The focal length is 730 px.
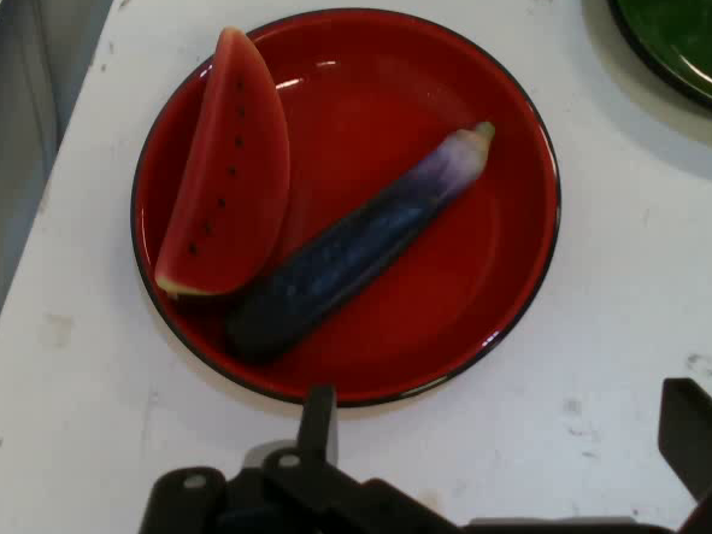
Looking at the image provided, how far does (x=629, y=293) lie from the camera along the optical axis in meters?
0.416

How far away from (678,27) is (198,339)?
344mm

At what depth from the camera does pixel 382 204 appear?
0.405m

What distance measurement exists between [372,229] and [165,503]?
0.953 ft

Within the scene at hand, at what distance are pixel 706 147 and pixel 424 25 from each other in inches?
7.25

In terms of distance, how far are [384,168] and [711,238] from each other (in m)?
0.194

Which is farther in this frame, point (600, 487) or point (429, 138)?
point (429, 138)

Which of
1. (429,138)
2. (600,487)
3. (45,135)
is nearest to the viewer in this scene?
(600,487)

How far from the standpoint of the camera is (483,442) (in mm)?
396

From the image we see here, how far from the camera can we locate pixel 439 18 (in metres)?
0.486

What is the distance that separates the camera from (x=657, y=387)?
398mm

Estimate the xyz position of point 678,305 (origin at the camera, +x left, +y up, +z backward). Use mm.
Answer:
(-181, -22, -412)

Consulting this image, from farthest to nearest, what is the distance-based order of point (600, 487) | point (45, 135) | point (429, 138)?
point (45, 135), point (429, 138), point (600, 487)

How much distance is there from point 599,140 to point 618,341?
126 millimetres

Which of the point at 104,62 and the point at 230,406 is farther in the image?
the point at 104,62

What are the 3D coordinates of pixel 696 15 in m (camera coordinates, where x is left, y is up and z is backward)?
(-0.211, 0.156, -0.455)

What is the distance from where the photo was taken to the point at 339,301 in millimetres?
394

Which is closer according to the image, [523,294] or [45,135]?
[523,294]

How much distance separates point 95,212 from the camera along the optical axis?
0.458 meters

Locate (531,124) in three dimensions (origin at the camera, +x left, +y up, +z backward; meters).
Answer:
(-0.099, 0.080, -0.413)

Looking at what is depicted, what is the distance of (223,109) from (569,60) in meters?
0.229

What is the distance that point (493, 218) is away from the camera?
432 millimetres

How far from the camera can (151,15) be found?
50.2cm
